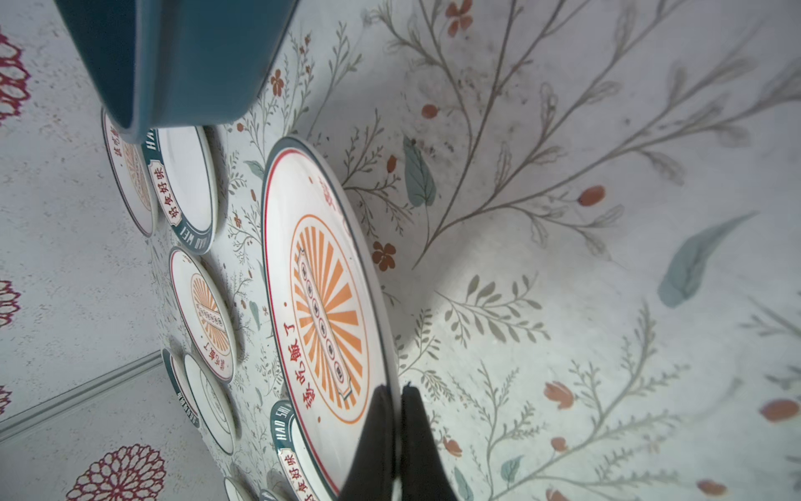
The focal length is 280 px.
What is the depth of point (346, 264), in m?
0.131
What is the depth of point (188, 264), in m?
0.376
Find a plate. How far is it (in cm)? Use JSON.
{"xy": [201, 305], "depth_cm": 39.7}
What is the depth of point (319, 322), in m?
0.170
